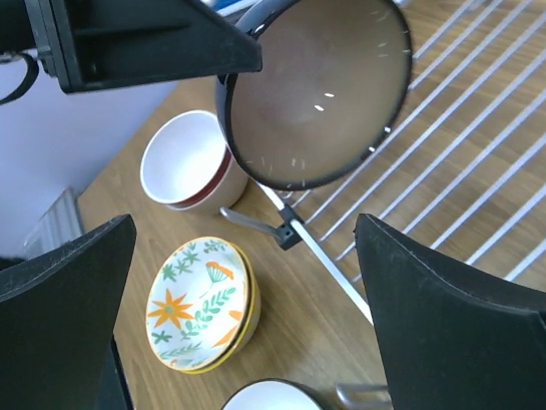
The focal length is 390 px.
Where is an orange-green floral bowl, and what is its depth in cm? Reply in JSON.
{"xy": [199, 294], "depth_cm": 41.4}
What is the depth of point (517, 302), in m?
0.066
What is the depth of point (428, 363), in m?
0.084
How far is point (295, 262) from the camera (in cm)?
39.7
